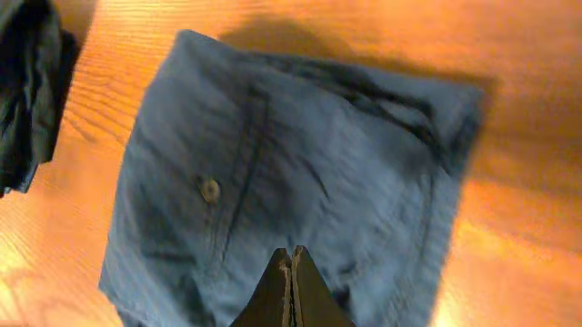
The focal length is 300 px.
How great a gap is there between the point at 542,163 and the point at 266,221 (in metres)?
0.17

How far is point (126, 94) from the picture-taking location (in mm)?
334

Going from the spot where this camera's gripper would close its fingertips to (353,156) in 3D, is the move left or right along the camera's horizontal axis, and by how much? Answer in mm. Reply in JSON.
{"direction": "right", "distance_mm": 42}

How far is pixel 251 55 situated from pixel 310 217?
0.13 metres

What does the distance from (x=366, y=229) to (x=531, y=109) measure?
0.378ft

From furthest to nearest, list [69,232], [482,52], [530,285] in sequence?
1. [69,232]
2. [482,52]
3. [530,285]

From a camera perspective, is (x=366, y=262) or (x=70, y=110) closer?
(x=366, y=262)

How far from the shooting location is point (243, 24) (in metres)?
0.27

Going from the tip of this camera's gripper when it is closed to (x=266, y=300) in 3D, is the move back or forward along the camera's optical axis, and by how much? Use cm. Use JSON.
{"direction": "back", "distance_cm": 3.3}

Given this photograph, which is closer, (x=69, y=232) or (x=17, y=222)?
(x=69, y=232)

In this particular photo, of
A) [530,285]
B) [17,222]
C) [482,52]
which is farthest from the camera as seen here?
[17,222]

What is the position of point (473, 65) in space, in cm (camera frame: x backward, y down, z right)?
(-18.0, -5.9, 11.4)

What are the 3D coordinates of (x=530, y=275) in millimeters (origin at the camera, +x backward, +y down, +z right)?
(-155, 60, 129)

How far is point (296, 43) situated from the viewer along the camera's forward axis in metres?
0.24

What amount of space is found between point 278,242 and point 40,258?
359 millimetres

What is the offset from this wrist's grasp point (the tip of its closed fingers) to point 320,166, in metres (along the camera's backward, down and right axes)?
(-0.108, -0.032, 0.022)

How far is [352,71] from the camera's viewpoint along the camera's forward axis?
0.20m

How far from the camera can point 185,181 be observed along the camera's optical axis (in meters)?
0.22

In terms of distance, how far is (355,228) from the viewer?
18.9cm

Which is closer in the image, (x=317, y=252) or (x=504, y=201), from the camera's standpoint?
(x=504, y=201)

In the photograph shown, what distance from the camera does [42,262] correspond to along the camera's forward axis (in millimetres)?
371

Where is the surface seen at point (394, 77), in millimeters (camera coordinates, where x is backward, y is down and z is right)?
(-194, -56, 70)

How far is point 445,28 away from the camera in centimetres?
18.9

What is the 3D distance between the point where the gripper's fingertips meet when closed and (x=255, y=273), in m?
0.13

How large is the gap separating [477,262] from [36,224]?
1.626ft

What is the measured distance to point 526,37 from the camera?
0.553 feet

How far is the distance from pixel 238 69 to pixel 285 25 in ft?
0.20
